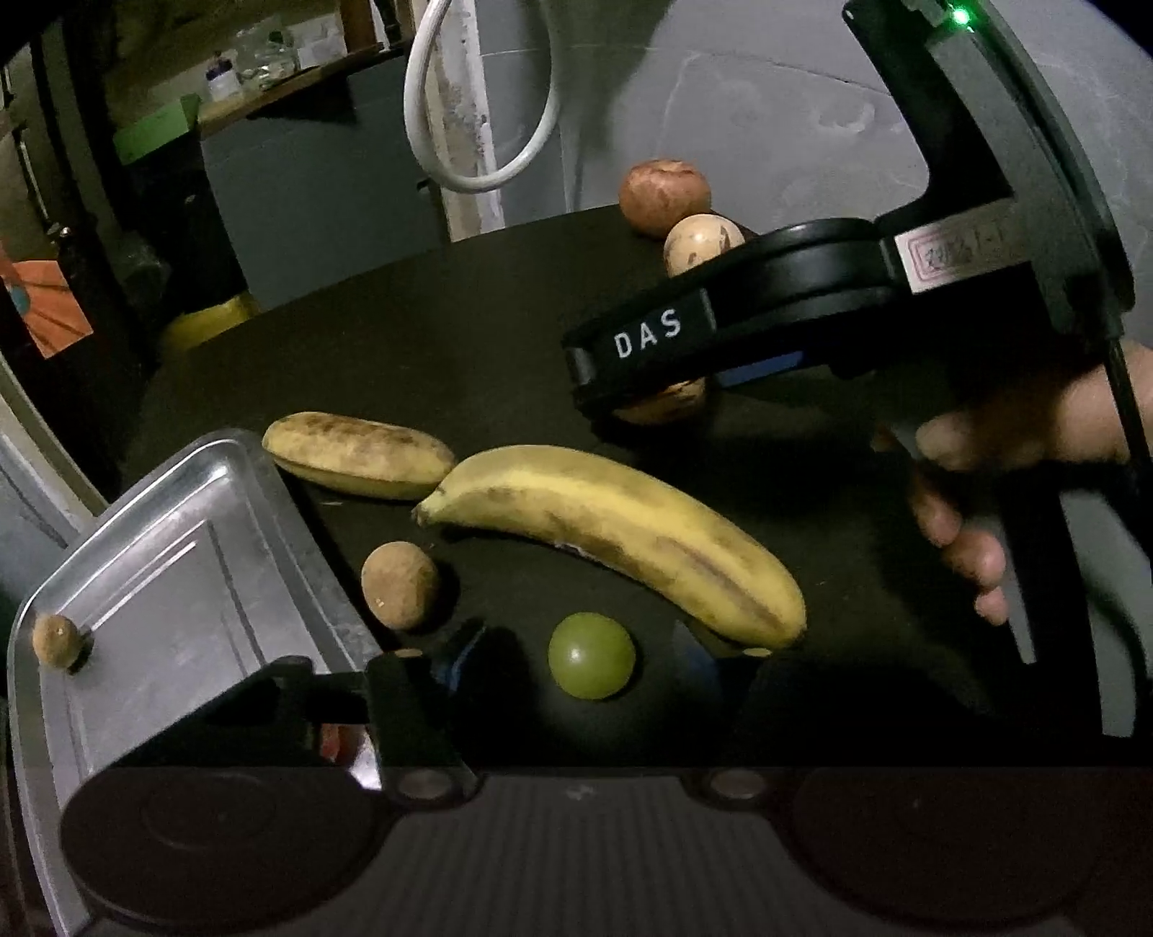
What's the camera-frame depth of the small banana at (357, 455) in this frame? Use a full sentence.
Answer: The small banana at (357, 455) is at a depth of 19.3 centimetres.
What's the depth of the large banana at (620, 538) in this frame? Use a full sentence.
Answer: The large banana at (620, 538) is at a depth of 16.4 centimetres.
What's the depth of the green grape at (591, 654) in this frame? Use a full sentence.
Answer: The green grape at (591, 654) is at a depth of 14.9 centimetres.
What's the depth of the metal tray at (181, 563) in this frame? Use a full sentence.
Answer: The metal tray at (181, 563) is at a depth of 19.9 centimetres.
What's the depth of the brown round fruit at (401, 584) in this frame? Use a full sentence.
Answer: The brown round fruit at (401, 584) is at a depth of 16.4 centimetres.
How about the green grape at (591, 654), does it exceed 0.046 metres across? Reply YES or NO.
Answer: NO.
